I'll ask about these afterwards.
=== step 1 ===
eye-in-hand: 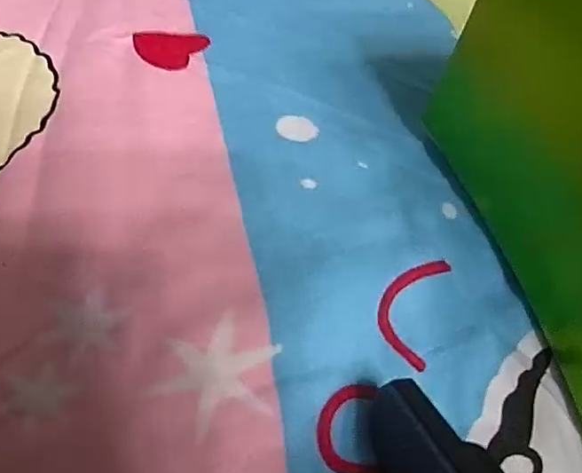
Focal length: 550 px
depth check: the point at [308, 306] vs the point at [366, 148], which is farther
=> The point at [366, 148]
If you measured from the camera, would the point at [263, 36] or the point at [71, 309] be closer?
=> The point at [71, 309]
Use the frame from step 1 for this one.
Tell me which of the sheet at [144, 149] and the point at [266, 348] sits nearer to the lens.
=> The point at [266, 348]
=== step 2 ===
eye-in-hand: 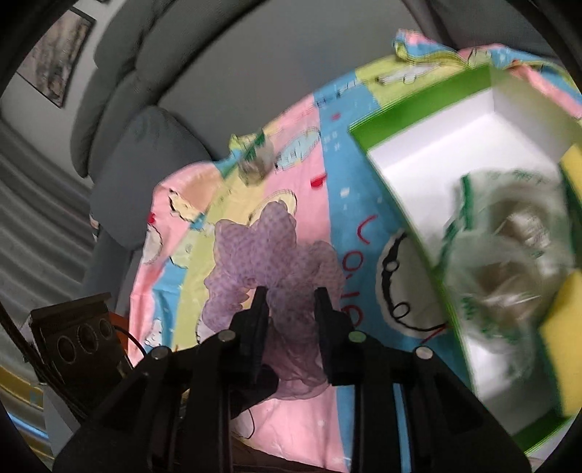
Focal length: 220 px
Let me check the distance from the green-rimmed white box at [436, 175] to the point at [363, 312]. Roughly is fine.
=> Roughly 0.15 m
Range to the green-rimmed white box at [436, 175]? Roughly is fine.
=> Roughly 0.19 m
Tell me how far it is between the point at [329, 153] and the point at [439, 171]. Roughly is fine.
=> Roughly 0.18 m
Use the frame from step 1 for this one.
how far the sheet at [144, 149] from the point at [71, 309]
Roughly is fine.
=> Roughly 0.05 m
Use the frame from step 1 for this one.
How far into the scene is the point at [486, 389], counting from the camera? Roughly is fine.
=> Roughly 0.13 m
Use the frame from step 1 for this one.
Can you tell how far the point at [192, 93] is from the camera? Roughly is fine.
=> Roughly 0.17 m
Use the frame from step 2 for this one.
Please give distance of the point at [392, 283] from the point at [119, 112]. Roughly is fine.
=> Roughly 0.91 m
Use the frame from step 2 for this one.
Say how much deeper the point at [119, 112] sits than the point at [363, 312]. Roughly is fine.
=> Roughly 0.34 m
